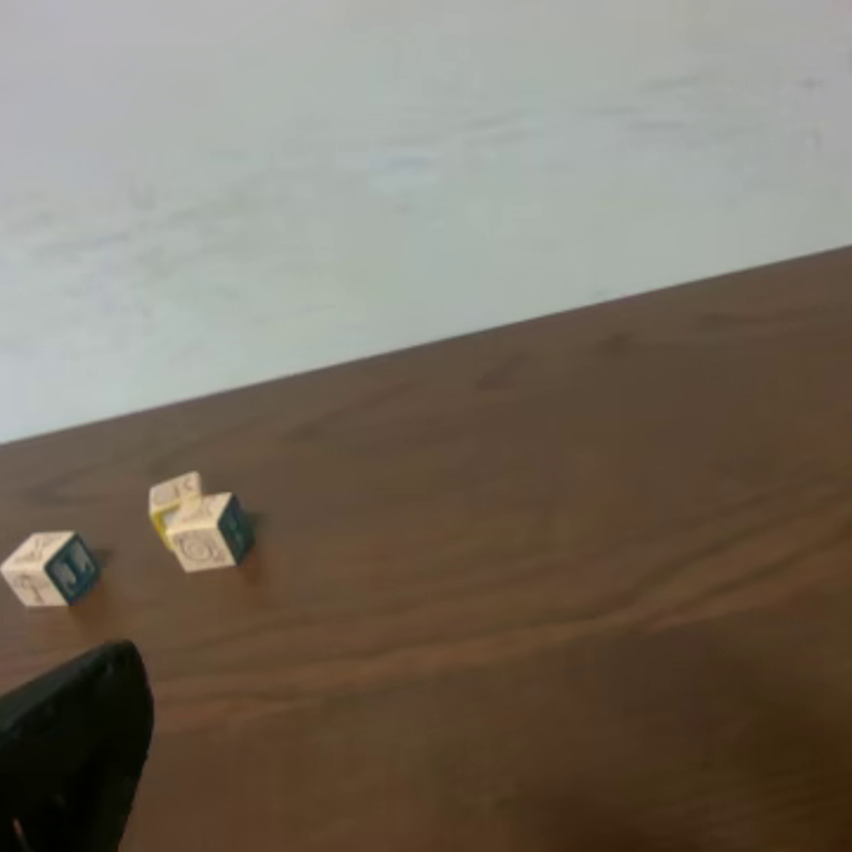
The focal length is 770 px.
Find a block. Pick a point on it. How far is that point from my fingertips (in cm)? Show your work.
Where the fingertips would meet: at (512, 705), depth ~ 9.5 cm
Block: at (50, 571), depth ~ 40.8 cm
Forward = object depth - fingertip depth = 40.8 - 9.5 = 31.3 cm
Right of the fingertips ~ -24.7 cm
Down from the fingertips ~ 4.5 cm
Distance = sqrt(forward**2 + right**2 + down**2) = sqrt(31.3**2 + (-24.7)**2 + 4.5**2) = 40.1 cm
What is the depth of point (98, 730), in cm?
8.3
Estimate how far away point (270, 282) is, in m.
0.580
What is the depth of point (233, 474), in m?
0.504
